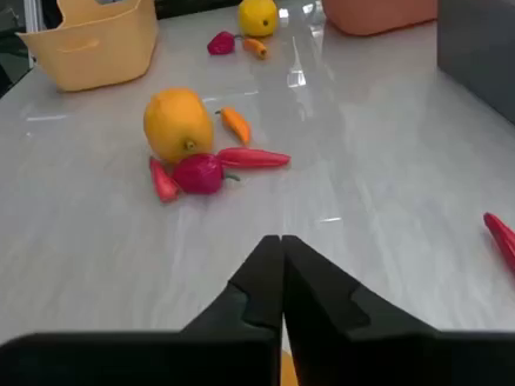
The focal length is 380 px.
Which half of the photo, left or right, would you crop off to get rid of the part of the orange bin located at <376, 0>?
Right
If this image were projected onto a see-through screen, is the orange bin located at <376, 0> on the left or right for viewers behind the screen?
Left
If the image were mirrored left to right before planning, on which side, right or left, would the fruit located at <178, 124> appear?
Right
